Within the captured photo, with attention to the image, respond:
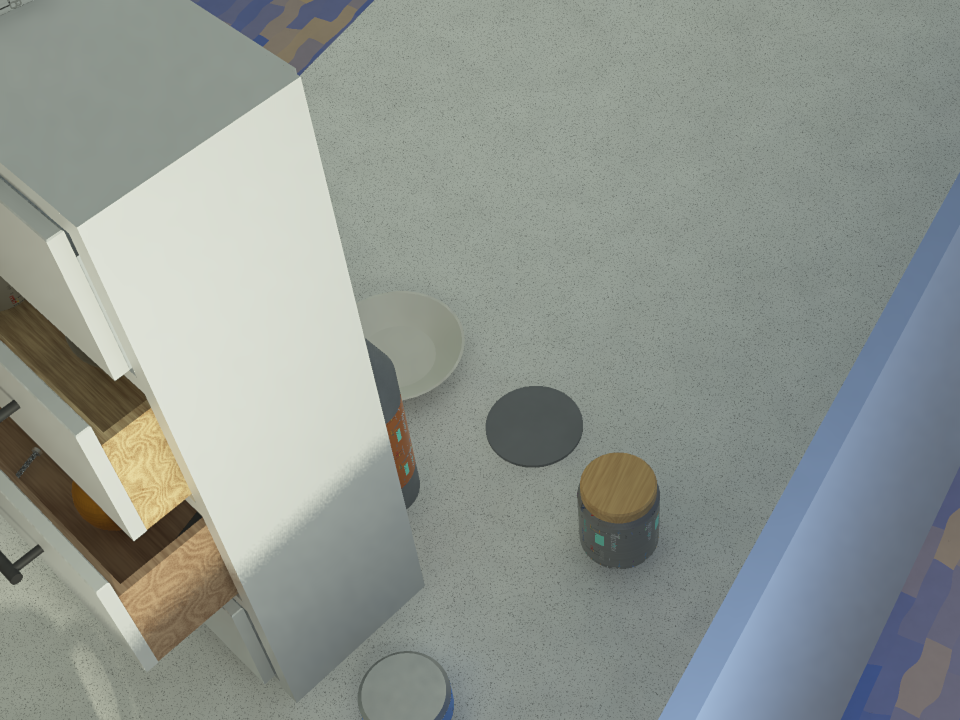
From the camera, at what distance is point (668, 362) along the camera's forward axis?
1457 mm

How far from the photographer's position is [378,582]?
48.80 inches

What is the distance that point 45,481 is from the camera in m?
1.215

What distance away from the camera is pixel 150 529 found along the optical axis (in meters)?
1.173

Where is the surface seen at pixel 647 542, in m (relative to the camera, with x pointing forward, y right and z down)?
(1.279, 0.159, 0.173)

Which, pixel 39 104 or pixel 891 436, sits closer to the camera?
pixel 39 104

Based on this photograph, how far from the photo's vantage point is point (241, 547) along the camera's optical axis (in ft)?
3.424

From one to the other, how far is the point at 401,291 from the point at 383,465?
1.384ft

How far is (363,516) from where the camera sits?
115.5 centimetres

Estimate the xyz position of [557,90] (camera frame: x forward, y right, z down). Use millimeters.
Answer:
(1747, 101, -350)

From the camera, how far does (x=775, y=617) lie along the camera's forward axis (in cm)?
98.3

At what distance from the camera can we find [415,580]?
1293mm

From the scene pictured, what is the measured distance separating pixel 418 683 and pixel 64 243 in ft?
1.932

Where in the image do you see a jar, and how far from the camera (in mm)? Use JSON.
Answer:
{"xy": [618, 510], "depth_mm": 1233}

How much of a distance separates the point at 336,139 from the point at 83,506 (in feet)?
2.403

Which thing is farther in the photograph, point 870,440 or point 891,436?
point 891,436

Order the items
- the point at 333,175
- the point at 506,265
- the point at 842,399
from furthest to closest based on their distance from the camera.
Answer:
the point at 333,175 > the point at 506,265 > the point at 842,399

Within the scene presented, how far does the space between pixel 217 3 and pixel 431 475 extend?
2439mm
